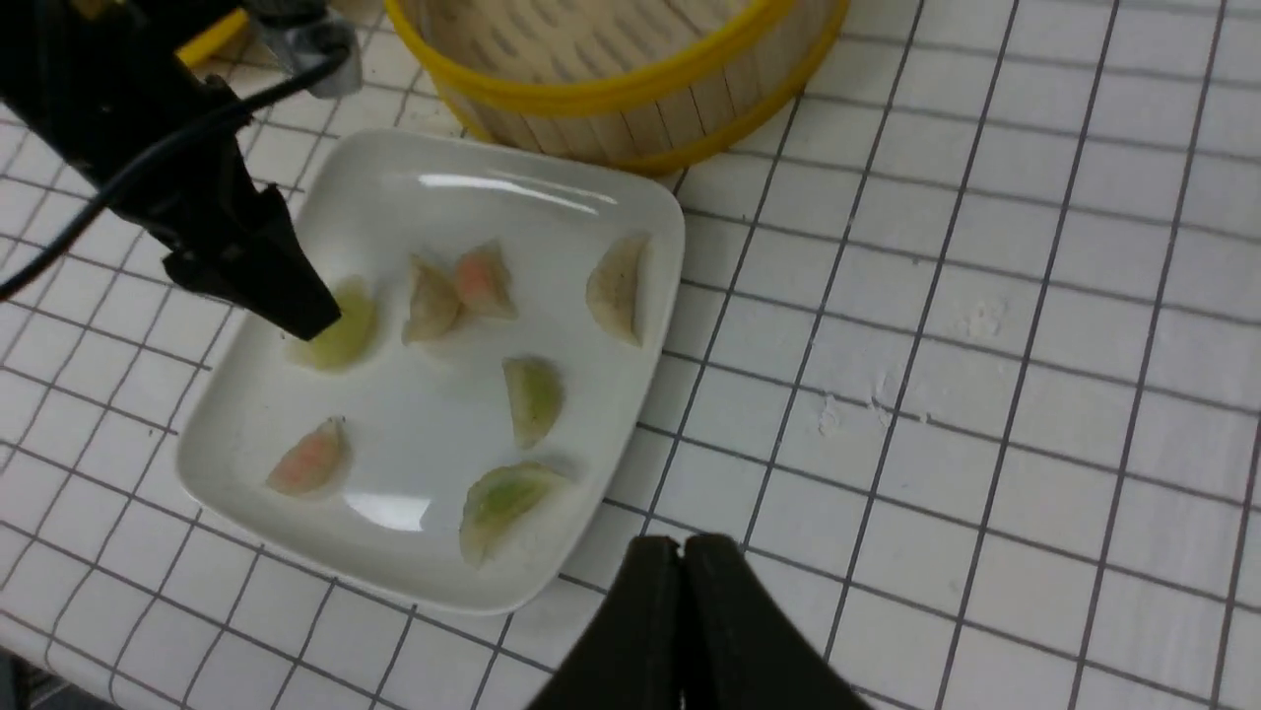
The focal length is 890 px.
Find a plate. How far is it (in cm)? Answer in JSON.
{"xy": [414, 193], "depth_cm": 52.5}
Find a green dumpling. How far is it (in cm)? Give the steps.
Pixel: (505, 494)
Opposite edges: (460, 541), (538, 463)
Size in pixels = √((538 − 460)² + (541 − 463)²) = 110 px
True size ≈ 5.1 cm
Depth = focal length × true size / size in pixels = 890 × 5.1 / 110 = 41.3 cm
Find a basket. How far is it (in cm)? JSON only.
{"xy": [624, 85], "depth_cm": 42.9}
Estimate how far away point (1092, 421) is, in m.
0.390
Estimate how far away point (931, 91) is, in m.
0.467
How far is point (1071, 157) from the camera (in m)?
0.435
